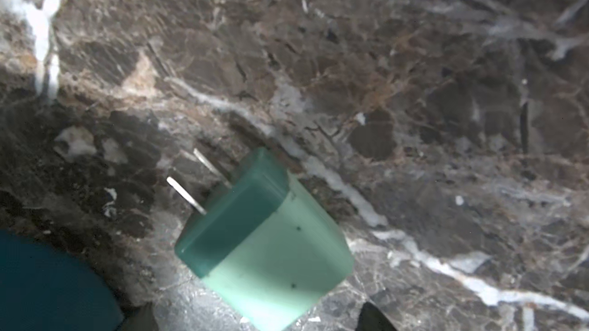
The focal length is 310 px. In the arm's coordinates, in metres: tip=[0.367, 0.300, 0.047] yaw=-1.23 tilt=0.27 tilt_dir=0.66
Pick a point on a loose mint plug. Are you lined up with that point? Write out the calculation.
Loose mint plug: pixel (265, 242)
Going straight down, the gripper lands at: (252, 306)
Offset right in the image: about 0.005 m
Offset up in the image: about 0.022 m
Image right, in the arm's axes = (cos(yaw), sin(yaw)) = (cos(-1.23), sin(-1.23)) = (0.334, -0.942)
Image up, in the arm's axes = (-sin(yaw), cos(yaw)) = (0.942, 0.334)
Move = offset right * image right + offset up * image up = 0.005 * (0.334, -0.942) + 0.022 * (0.942, 0.334) = (0.022, 0.003) m
New position = tip + move = (0.367, 0.300) + (0.022, 0.003) = (0.389, 0.303) m
Length of the move = sqrt(0.022^2 + 0.003^2) = 0.022 m
Lined up (within 0.02 m)? 0.022 >= 0.02, so no
